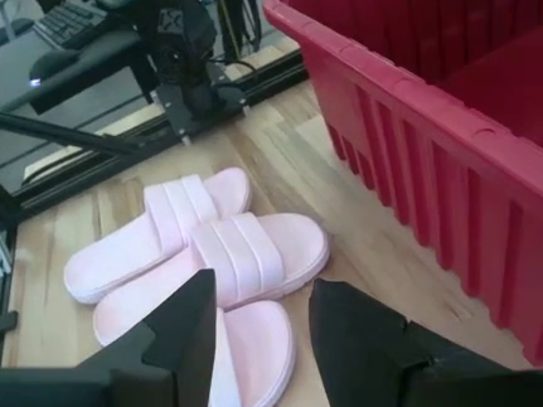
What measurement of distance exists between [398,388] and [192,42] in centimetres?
57.4

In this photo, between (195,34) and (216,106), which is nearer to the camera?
(195,34)

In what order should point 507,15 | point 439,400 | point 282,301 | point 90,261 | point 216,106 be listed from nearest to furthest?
point 439,400, point 282,301, point 90,261, point 507,15, point 216,106

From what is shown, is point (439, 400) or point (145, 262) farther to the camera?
point (145, 262)

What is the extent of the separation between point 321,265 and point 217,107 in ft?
1.160

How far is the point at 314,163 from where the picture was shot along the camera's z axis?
0.531 metres

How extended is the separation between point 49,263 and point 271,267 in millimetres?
342

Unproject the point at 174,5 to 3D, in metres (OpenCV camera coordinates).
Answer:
(-0.132, -0.268, 0.545)

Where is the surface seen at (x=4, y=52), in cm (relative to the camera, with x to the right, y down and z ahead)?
(-82.5, -47.0, 117.3)

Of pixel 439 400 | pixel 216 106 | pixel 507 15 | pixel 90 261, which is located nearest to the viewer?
pixel 439 400

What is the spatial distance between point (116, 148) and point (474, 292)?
519mm

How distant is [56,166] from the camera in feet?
2.247

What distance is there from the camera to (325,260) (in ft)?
1.330

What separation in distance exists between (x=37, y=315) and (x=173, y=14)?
43.5 cm

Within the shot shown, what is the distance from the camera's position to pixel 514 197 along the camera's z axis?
19.0 centimetres

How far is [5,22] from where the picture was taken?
3.246 meters

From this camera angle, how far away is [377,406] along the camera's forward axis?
0.227 feet

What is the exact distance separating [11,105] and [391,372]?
0.984 m

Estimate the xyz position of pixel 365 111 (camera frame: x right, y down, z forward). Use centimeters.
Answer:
(7.9, -7.8, 36.0)

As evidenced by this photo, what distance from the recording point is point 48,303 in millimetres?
477

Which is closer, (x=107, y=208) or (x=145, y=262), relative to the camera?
(x=145, y=262)

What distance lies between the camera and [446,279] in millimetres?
375

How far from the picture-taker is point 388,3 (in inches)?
18.58
